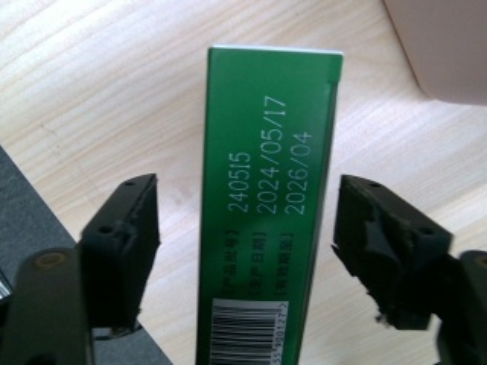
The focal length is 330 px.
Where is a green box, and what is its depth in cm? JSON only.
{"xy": [271, 84], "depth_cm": 6.9}
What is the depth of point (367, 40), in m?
0.201
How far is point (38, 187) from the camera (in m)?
0.219
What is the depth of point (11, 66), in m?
0.199
